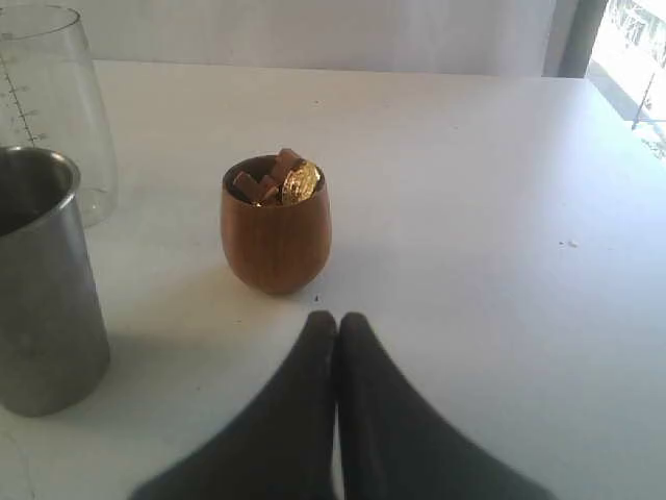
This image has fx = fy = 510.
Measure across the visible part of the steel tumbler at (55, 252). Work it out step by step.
True span ~ 14.2 cm
Opposite edges: (55, 152), (55, 413)
Span in the image = 413 - 152 = 261 px
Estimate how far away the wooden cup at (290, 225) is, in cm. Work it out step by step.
True span ~ 7.0 cm
Opposite edges: (221, 225), (330, 225)
Span in the image = 330 - 221 = 109 px
Depth = focal length * true span / span in the image = 510 * 7.0 / 109 = 32.8 cm
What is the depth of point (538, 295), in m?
0.35
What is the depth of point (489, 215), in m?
0.43
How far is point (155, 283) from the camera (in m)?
0.36
